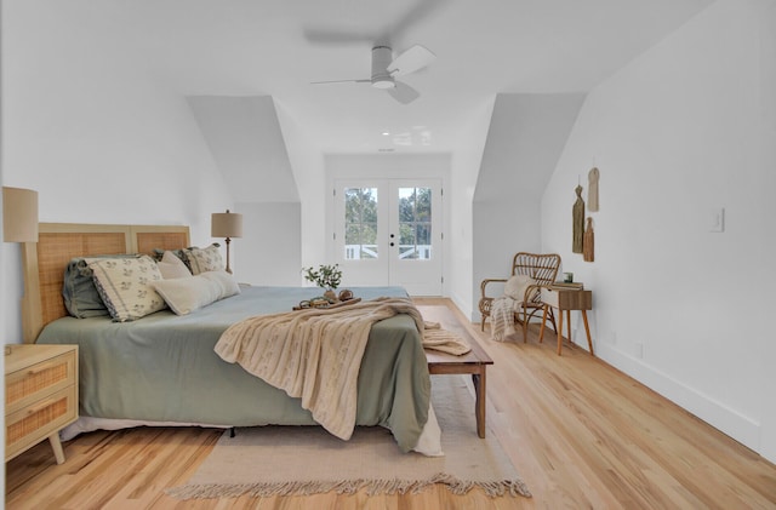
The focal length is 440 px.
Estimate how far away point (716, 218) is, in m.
2.531
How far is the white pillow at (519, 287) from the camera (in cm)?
477.0
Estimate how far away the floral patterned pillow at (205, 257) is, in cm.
368.8
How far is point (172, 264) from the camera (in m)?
3.248
